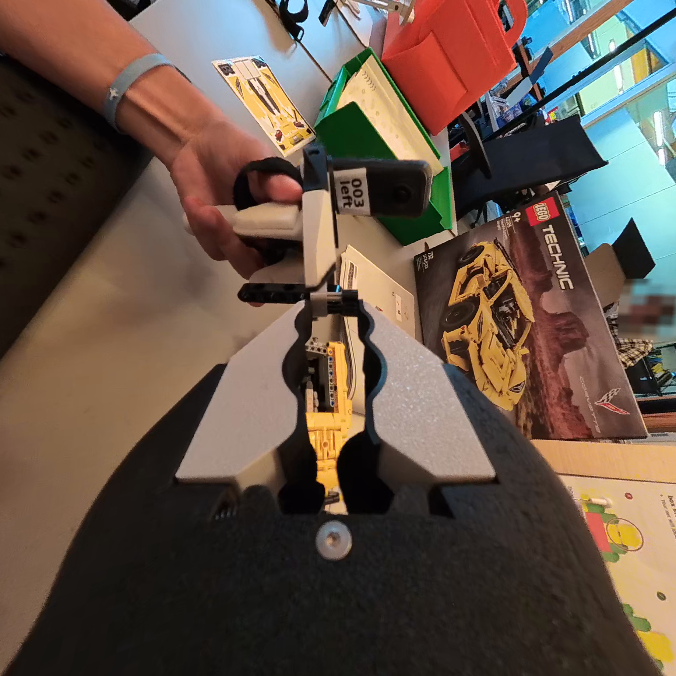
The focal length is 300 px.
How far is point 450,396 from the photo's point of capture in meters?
0.082

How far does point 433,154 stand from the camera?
64.1 cm

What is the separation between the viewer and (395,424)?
7.5cm

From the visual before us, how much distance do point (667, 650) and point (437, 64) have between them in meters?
1.156

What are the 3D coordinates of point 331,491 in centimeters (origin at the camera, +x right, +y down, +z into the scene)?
(-0.6, 14.9, 28.7)

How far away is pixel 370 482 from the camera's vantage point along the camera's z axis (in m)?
0.283

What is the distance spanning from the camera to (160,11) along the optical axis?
34.7 centimetres

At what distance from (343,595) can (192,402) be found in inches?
2.31

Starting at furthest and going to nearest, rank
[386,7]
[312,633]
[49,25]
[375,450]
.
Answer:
1. [386,7]
2. [49,25]
3. [375,450]
4. [312,633]

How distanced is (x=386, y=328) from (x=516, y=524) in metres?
0.070

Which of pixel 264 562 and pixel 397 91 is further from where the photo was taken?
pixel 397 91

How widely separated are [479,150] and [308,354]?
1025mm

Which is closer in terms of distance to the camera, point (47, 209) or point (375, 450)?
point (375, 450)

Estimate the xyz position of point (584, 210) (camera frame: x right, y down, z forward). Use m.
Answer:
(3.423, -1.749, 4.086)

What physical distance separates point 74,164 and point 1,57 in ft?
0.285

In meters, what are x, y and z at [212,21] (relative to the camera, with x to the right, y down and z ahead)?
(-0.171, -0.430, 0.404)

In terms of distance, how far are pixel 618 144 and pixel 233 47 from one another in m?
5.942

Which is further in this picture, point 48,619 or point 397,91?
point 397,91

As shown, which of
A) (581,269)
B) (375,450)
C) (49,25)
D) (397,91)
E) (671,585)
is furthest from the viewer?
(397,91)

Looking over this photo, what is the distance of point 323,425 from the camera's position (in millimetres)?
266

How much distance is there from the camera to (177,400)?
249 mm

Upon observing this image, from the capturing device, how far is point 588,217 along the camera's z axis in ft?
13.198

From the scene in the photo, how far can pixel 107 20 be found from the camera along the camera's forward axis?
21.7 centimetres
